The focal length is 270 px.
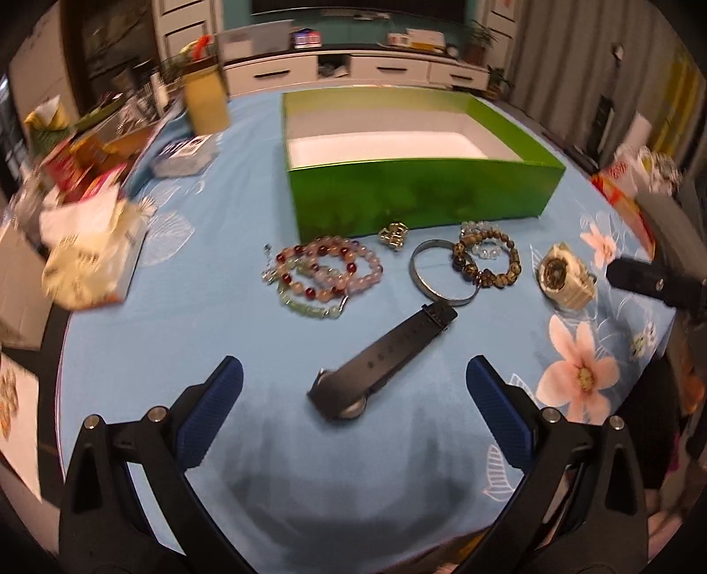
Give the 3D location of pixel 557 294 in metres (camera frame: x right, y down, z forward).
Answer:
(0.173, 0.012, 0.183)

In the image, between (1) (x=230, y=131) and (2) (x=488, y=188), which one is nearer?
(2) (x=488, y=188)

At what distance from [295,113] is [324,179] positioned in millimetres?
201

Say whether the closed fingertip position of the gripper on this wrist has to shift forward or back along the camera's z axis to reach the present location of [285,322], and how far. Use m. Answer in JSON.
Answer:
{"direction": "forward", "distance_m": 0.051}

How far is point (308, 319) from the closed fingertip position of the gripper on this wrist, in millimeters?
62

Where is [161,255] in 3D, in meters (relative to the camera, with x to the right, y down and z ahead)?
(-0.183, -0.023, 0.211)

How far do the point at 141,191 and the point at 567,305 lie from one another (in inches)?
19.89

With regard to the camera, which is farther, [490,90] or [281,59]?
[490,90]

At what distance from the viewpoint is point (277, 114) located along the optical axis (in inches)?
15.52

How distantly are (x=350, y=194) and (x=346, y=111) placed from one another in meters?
0.205

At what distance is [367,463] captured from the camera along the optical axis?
131 millimetres

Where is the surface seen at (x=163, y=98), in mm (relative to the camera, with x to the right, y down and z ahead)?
(-320, -307, 293)

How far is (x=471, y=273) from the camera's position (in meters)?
0.199

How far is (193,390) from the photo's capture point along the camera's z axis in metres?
0.077

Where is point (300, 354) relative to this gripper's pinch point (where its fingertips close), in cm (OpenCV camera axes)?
(-3.4, 1.3, 3.8)

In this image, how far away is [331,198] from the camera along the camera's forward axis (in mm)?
188

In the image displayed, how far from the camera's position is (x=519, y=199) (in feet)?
0.754

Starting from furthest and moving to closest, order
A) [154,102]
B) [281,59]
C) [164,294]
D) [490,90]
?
1. [490,90]
2. [281,59]
3. [154,102]
4. [164,294]

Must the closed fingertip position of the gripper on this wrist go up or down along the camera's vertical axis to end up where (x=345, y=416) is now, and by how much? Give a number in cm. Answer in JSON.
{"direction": "down", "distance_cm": 3.9}

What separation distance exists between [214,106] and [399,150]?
307mm

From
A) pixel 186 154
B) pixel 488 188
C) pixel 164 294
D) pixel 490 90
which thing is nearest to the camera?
pixel 164 294

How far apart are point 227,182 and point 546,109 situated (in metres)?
2.742

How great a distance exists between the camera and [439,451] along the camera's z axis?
134 millimetres

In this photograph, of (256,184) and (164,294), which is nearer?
(164,294)

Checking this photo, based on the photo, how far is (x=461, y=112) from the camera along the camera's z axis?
33.4 cm

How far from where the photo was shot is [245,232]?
0.229 meters

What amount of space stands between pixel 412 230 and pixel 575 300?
0.161 m
